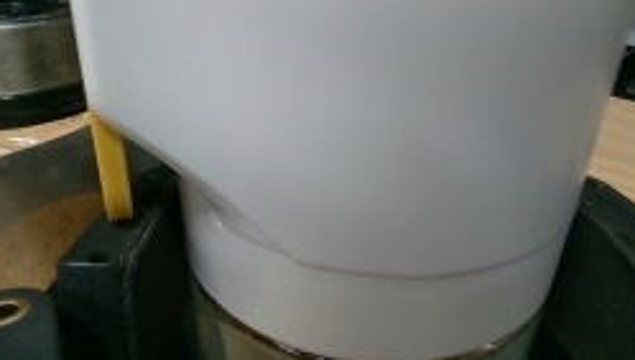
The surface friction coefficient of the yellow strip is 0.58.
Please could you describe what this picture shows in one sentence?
A close-up shows a large white rounded object between black gripper parts, with a yellow strip on the left and a wooden-looking surface behind.
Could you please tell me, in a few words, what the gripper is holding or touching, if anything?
A large white rounded object
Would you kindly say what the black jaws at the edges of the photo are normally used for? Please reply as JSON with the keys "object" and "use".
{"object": "black jaws", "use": "gripping and holding objects"}
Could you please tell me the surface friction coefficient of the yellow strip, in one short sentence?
The yellow strip's surface friction coefficient is 0.58.
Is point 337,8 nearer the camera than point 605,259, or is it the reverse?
point 337,8
